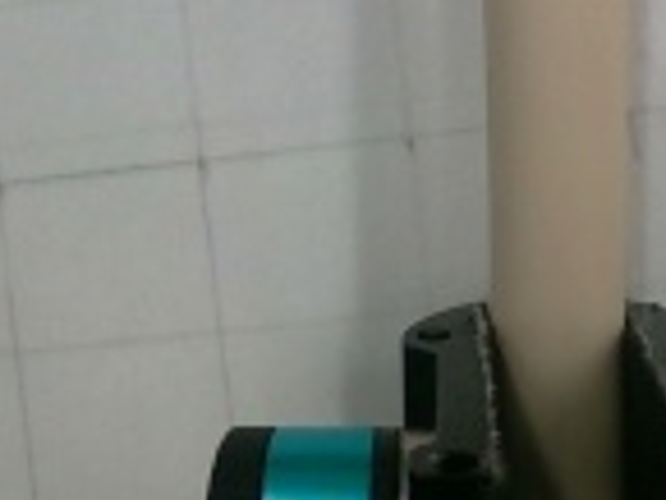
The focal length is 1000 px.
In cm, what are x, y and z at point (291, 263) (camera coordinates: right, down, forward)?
(-0.4, 0.2, 11.5)

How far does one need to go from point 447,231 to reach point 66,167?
44mm

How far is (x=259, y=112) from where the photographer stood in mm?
117

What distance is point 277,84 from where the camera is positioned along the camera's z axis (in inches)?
4.58

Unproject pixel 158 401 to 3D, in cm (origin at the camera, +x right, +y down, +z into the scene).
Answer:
(-2.0, 1.8, 11.7)

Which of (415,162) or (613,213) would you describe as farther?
(415,162)

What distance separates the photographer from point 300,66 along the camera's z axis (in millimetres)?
116

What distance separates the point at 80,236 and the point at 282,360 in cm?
2.7

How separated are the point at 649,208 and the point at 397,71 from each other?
0.106ft

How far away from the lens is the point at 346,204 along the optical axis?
0.12m

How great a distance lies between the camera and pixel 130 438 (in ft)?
0.38

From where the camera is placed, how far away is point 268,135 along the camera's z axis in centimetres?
11.6

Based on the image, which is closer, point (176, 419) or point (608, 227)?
point (608, 227)

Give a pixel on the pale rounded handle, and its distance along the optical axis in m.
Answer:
[562, 172], 0.089 m

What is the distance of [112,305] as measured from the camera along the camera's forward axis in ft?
0.39

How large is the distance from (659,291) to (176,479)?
0.194 feet

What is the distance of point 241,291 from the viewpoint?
11.6 cm
